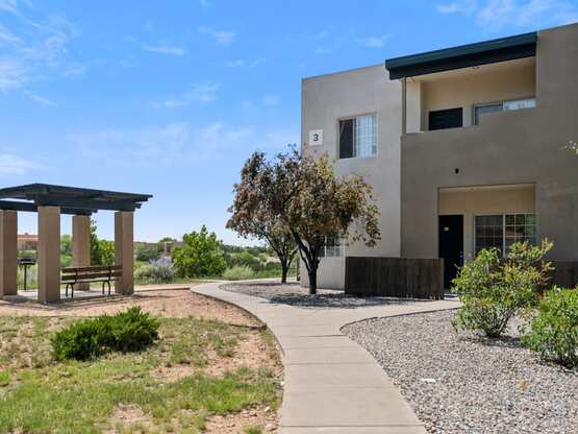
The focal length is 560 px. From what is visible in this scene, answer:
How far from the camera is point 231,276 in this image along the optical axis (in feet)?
100

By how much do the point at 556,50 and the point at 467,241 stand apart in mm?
6633

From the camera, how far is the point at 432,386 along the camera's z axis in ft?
21.1

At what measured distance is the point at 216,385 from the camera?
6.72m

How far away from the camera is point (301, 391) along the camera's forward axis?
19.7 feet

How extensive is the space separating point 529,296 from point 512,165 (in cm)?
784

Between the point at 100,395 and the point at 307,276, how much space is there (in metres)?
14.4

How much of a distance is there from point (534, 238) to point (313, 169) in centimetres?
749

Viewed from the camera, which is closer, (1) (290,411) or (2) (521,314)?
(1) (290,411)

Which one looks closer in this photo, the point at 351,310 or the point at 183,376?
the point at 183,376

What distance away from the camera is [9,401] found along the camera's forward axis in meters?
6.33

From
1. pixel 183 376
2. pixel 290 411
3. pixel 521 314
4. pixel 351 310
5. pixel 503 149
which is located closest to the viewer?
pixel 290 411

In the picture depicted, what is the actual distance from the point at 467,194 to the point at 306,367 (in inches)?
537

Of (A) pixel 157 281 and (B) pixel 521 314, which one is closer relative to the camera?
(B) pixel 521 314

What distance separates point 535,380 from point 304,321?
17.6 ft

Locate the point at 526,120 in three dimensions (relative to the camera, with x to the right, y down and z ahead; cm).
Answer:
(679, -275, 1589)

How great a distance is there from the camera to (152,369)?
7.94m

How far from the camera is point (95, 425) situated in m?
5.44

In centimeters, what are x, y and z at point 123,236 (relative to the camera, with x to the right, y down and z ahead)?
(-596, 69, 1998)

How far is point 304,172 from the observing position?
16.6 meters

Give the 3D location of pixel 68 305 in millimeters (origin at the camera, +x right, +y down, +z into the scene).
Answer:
(-6533, 2604, 16432)

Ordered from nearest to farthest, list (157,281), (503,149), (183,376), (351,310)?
1. (183,376)
2. (351,310)
3. (503,149)
4. (157,281)

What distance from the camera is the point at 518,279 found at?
9175mm
